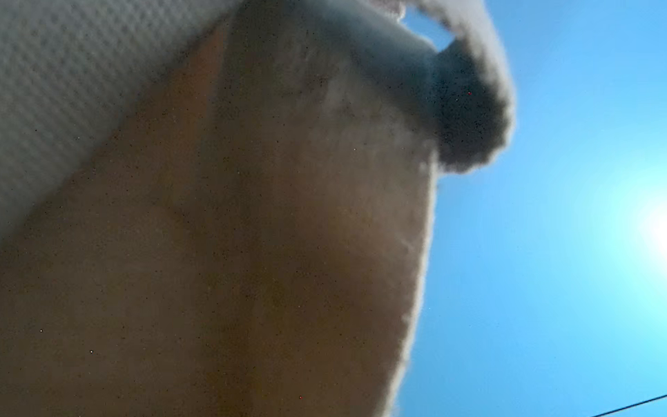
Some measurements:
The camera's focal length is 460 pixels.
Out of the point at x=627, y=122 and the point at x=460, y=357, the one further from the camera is the point at x=460, y=357.
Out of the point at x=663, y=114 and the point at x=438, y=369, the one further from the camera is the point at x=438, y=369.
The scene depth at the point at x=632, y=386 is 67 centimetres.
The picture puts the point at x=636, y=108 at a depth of 59 centimetres.
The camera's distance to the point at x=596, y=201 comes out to 62 centimetres.
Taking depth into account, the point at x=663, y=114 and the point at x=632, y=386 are 33 centimetres apart.
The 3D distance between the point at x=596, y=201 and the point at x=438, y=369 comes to 30 centimetres.
